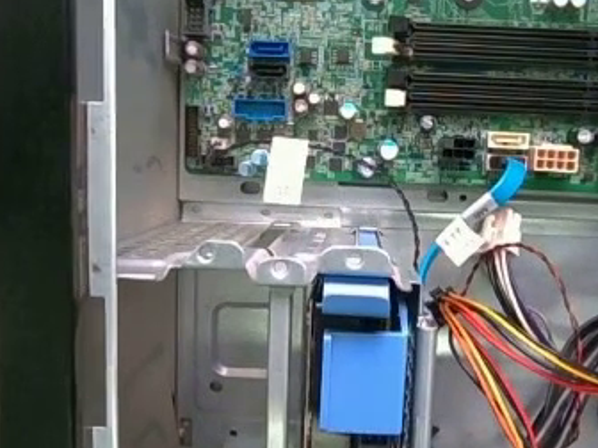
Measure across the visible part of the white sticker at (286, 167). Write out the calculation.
True size ≈ 2.4 cm
Edge pixels: (280, 204), (291, 139)
Size in the image = sqrt((291 - 280)^2 + (204 - 139)^2) = 66 px
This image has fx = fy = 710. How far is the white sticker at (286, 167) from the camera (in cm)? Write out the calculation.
Depth = focal length * true size / size in the image = 710 * 2.4 / 66 = 25.8 cm
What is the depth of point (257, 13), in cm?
29.5
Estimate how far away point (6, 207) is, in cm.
15.4
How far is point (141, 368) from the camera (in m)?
0.271
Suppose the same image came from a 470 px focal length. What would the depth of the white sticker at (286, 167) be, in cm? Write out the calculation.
Depth = focal length * true size / size in the image = 470 * 2.4 / 66 = 17.1 cm
